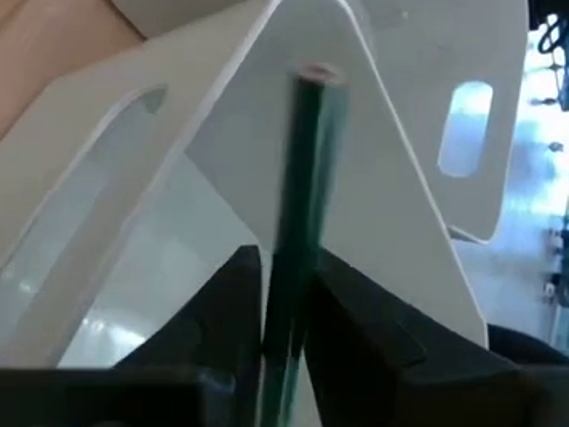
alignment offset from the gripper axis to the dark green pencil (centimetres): right by 0.3, then up by 4.1
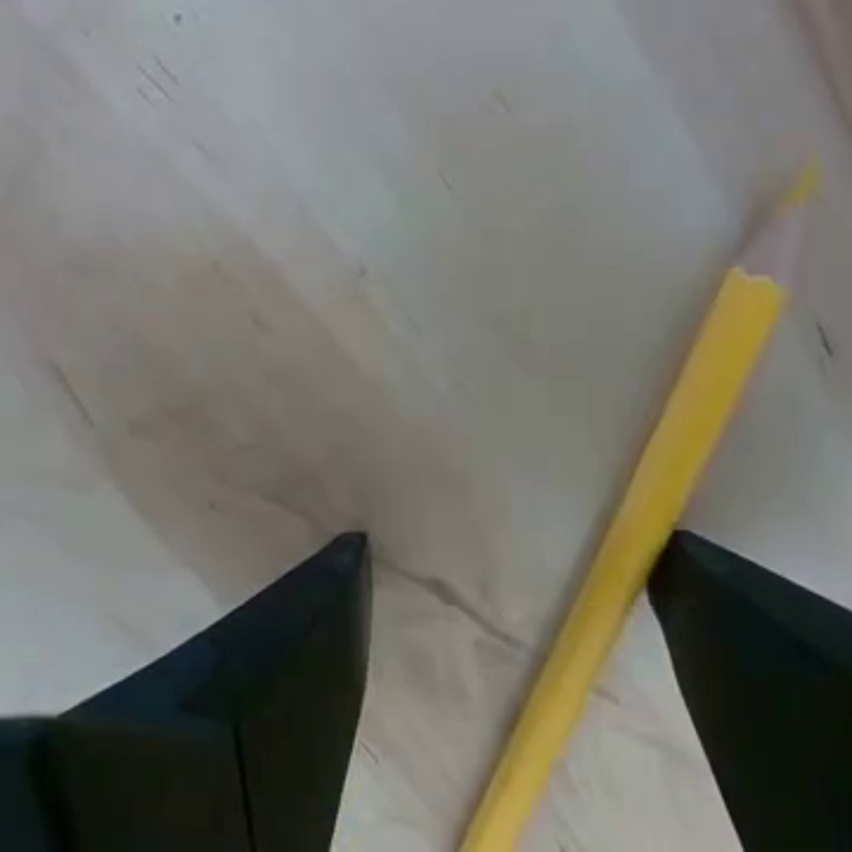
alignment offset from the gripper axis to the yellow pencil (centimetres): right by 2.4, then up by 4.0
